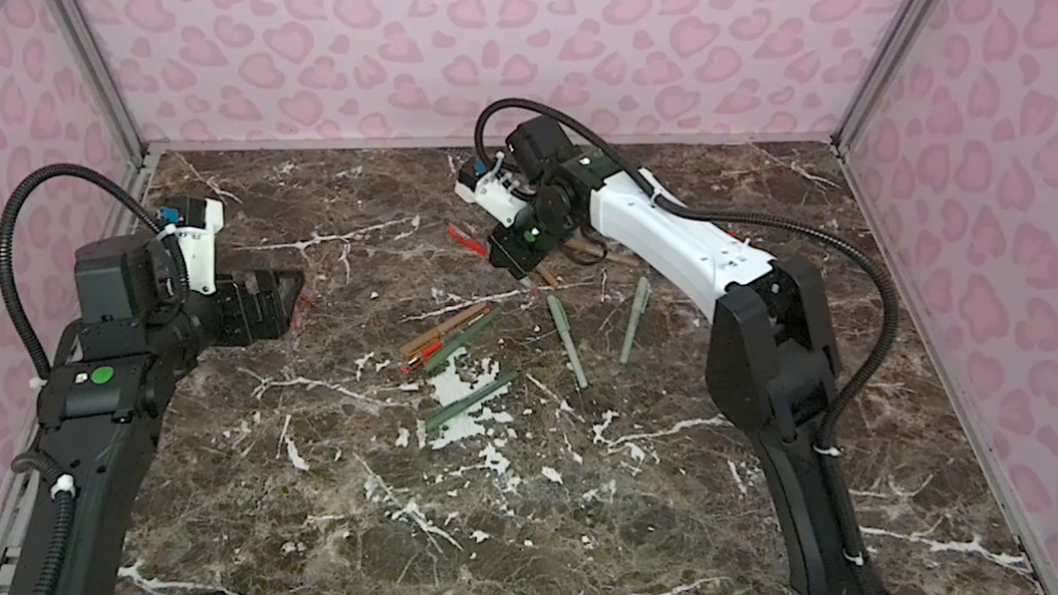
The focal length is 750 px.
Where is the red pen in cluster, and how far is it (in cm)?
(412, 364), 97.0 cm
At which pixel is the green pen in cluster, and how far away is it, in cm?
(461, 338), 99.5 cm
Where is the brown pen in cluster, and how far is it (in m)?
(481, 309), 1.026 m
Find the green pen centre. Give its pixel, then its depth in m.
(557, 307), 1.022 m
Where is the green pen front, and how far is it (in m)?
(509, 378), 0.960 m
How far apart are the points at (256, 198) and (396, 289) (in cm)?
28.7
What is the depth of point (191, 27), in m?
1.10
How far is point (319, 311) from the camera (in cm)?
103.1
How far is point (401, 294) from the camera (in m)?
1.05
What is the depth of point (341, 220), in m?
1.14
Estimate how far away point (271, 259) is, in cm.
109.1
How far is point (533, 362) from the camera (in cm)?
98.0
